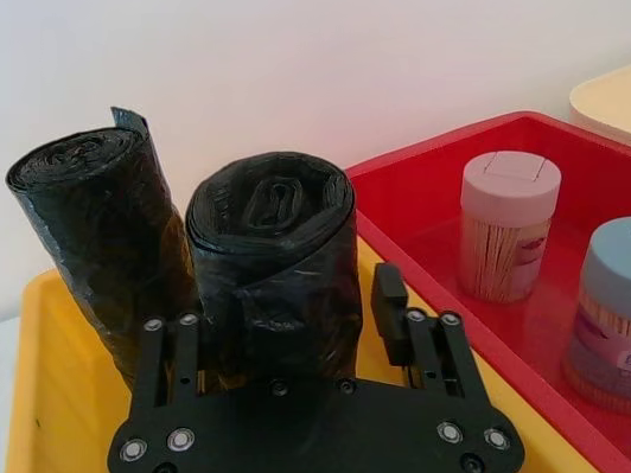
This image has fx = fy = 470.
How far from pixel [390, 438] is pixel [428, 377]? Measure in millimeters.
37mm

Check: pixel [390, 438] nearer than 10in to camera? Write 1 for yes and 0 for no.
1

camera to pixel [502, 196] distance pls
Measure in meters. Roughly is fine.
0.28m

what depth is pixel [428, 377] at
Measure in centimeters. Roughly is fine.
14cm

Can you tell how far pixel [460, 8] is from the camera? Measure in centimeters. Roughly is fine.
40cm

